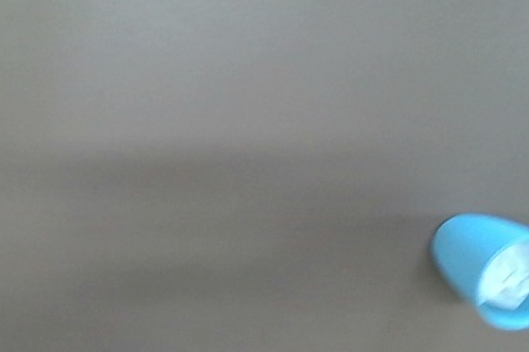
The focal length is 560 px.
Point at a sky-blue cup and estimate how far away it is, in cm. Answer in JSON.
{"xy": [469, 240], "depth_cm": 46.9}
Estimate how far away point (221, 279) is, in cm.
53.2
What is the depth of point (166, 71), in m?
0.47
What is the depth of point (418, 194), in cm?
51.2
